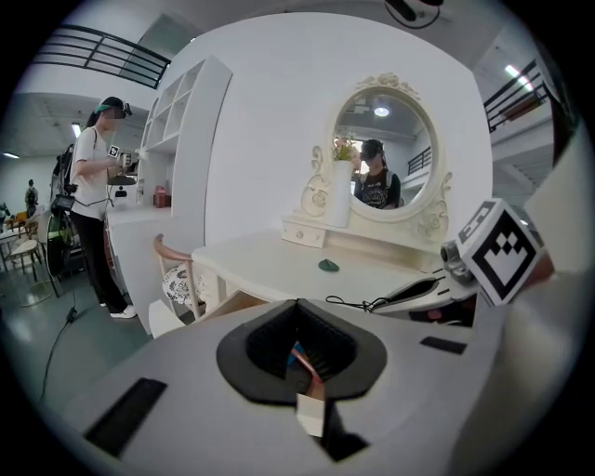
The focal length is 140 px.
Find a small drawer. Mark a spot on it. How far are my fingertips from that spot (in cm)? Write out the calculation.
Where the fingertips would meet: pixel (305, 299), depth ≈ 11.0 cm
Small drawer: pixel (304, 235), depth ≈ 52.0 cm
Ahead = object depth − fingertip depth = 52.0 − 11.0 = 41.0 cm
Right of the fingertips ≈ 2.5 cm
Down from the fingertips ≈ -5.0 cm
Distance = √(ahead² + right² + down²) = √(41.0² + 2.5² + (-5.0)²) = 41.4 cm
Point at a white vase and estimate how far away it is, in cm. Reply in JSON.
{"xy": [337, 207], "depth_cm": 48.5}
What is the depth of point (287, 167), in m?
0.64
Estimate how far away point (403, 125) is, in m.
0.44
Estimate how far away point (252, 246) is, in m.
0.44
